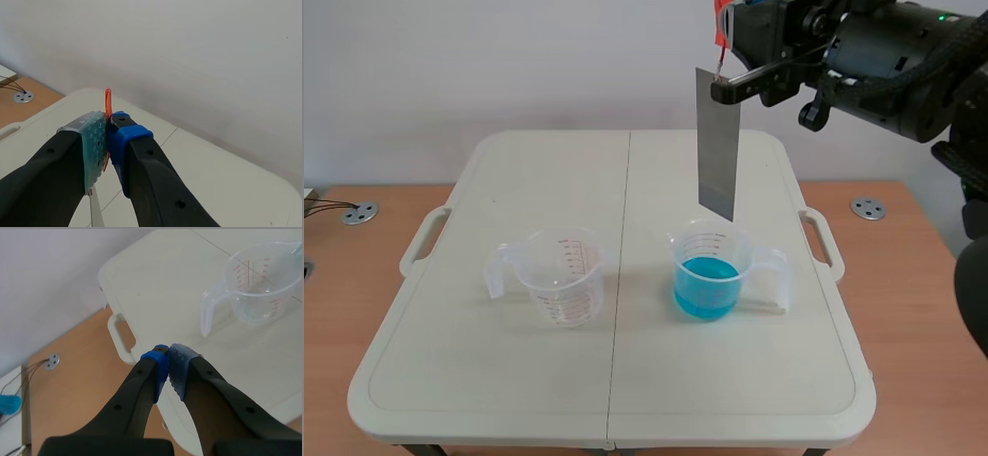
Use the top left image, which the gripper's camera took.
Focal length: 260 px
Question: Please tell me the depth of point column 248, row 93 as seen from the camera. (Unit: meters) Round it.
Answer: 0.60m

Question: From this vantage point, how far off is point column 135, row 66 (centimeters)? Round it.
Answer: 73cm

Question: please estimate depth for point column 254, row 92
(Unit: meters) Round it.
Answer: 0.59m

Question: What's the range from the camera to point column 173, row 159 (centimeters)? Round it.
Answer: 51cm

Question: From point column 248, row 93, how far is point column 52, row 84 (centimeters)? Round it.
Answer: 72cm

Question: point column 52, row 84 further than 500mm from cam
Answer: yes

